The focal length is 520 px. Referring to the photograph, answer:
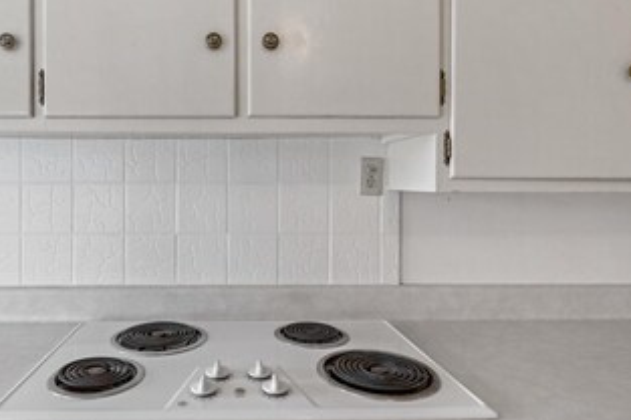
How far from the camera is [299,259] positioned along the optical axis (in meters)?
1.48

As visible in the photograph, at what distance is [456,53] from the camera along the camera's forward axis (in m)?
1.21

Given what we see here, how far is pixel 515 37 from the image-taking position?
122 cm

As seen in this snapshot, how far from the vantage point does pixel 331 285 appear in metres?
1.49

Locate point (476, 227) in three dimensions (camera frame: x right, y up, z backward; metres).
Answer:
(0.45, -0.05, -1.58)

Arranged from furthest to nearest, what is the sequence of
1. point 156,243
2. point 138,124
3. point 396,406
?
point 156,243 → point 138,124 → point 396,406

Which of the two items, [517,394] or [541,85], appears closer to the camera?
[517,394]

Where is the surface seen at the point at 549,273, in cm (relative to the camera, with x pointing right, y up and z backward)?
(65, -18, -161)

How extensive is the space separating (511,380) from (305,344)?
1.41ft

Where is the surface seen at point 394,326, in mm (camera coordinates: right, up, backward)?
(197, -309, -1448)

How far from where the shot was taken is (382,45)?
1163mm

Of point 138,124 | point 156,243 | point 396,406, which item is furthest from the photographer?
point 156,243

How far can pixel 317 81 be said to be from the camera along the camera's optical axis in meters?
1.14

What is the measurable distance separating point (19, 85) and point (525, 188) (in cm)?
115

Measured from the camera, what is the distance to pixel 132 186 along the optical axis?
1398 mm

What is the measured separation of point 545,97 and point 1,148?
138 centimetres

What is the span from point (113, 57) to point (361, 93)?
1.78ft

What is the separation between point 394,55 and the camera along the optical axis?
3.84 feet

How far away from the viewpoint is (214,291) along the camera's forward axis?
141cm

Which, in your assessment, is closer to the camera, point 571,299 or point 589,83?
point 589,83

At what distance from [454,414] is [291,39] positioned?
0.79 meters

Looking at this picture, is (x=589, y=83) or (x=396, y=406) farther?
(x=589, y=83)

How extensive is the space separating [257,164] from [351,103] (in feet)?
1.33
